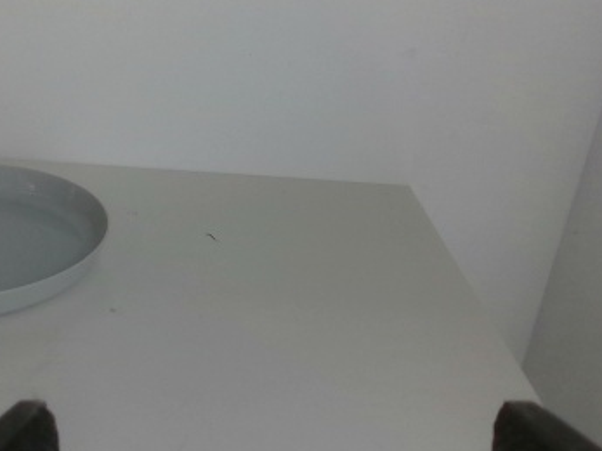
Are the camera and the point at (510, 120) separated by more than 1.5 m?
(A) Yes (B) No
B
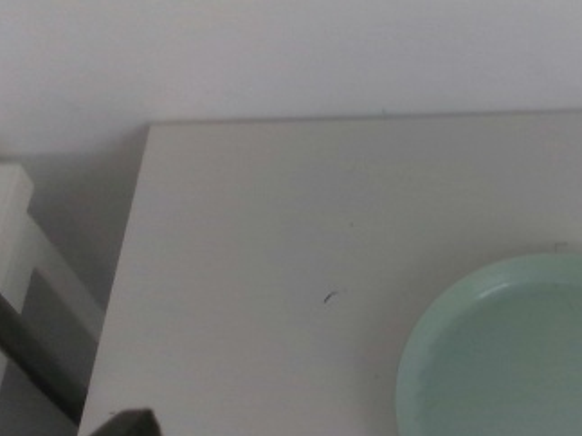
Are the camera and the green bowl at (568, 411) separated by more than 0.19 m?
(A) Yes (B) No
A
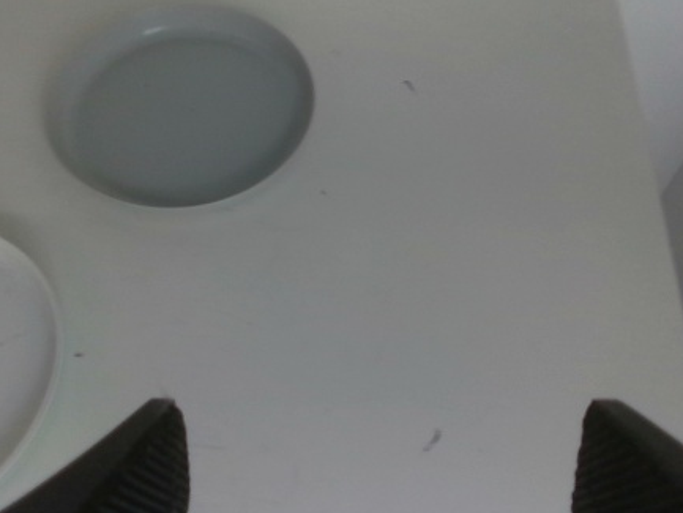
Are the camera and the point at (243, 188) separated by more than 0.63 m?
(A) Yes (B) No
B
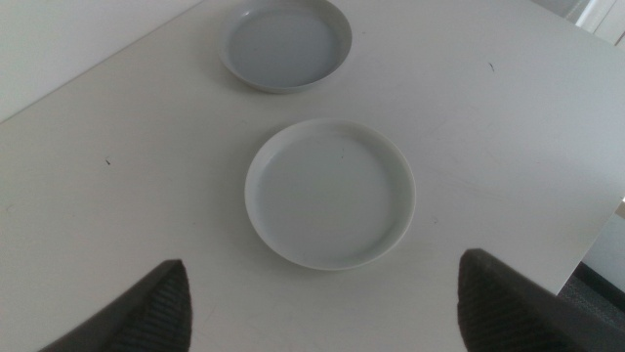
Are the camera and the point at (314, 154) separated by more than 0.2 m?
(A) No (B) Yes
B
